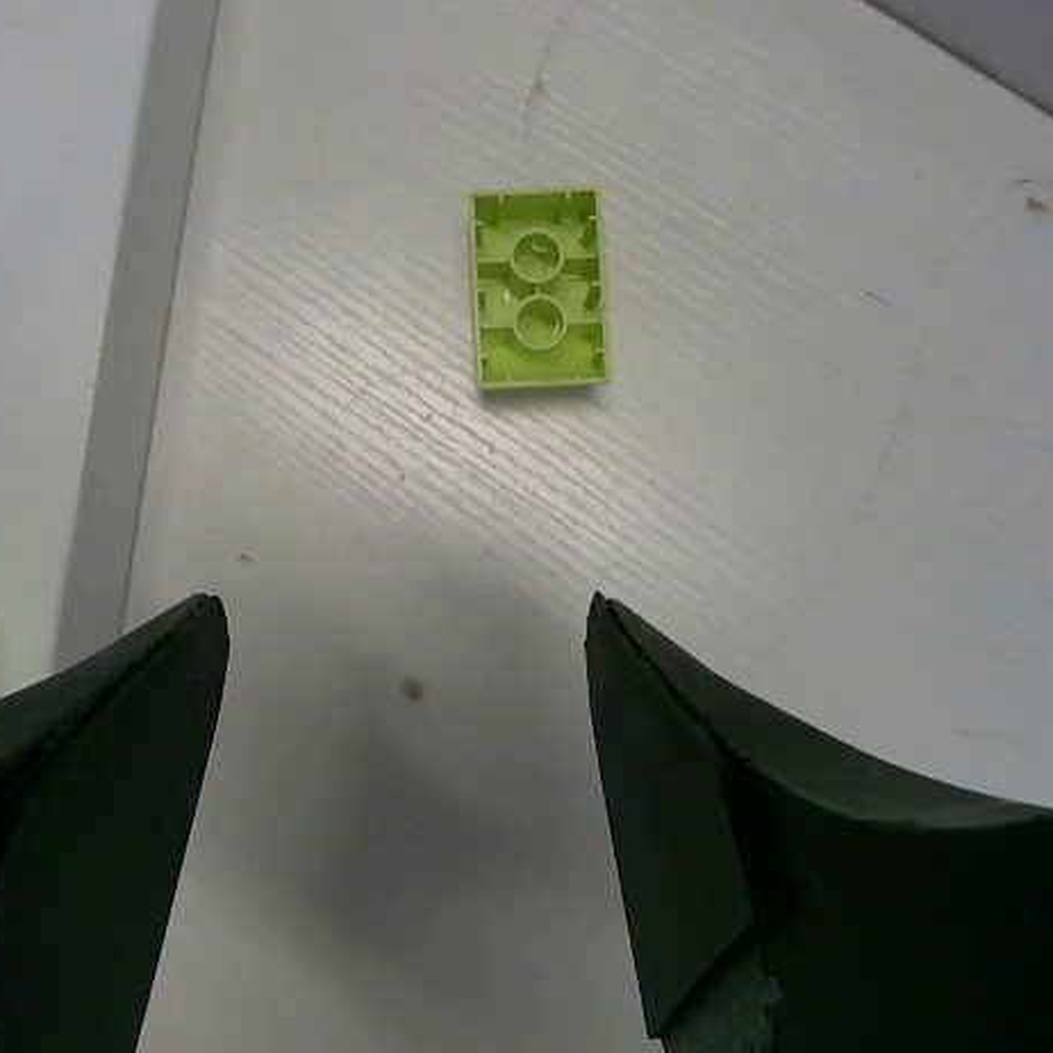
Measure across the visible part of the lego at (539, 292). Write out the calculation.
True size ≈ 4.7 cm
Edge pixels: (534, 191), (544, 386)
Size in pixels = √((544 − 534)² + (386 − 191)²) = 195 px
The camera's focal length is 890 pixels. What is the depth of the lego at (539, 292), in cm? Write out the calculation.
Depth = focal length × true size / size in pixels = 890 × 4.7 / 195 = 21.5 cm
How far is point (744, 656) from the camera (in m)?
0.23
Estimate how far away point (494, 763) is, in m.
0.23
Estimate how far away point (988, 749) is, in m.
0.23
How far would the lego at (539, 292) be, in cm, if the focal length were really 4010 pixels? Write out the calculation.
Depth = focal length × true size / size in pixels = 4010 × 4.7 / 195 = 96.7 cm
